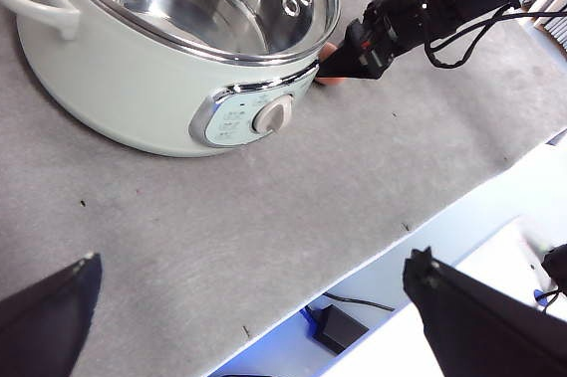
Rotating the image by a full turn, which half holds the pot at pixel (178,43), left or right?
Left.
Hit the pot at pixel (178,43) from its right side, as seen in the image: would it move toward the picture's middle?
No.
